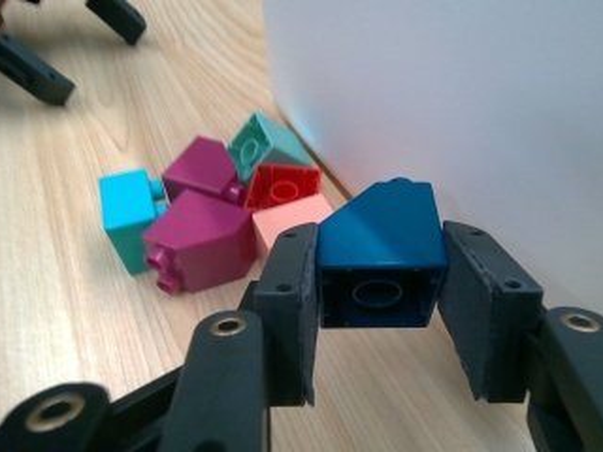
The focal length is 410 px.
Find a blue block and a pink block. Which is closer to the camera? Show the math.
Blue block: at (381, 249), depth ≈ 9.6 cm
Pink block: at (200, 238), depth ≈ 15.6 cm
Compare the depths: 9.6 < 15.6
Closer to the camera: blue block
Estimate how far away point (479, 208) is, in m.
0.130
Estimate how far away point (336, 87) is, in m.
0.176
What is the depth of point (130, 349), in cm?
15.8
